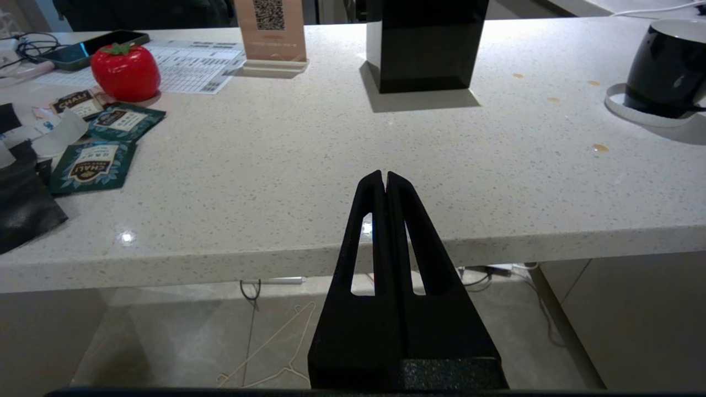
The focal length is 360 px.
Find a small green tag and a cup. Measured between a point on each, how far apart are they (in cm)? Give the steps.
Small green tag: pixel (91, 169), depth ≈ 37.1 cm
Cup: pixel (665, 91), depth ≈ 42.4 cm
Gap across the image ≈ 64.5 cm
Depth gap = 42.4 − 37.1 = 5.3 cm
Straight-line distance = √(gap across the image² + depth gap²) = √(64.5² + 5.3²) = 64.7 cm
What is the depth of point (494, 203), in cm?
34.0
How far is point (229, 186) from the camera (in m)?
0.362
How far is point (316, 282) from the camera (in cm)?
128.7
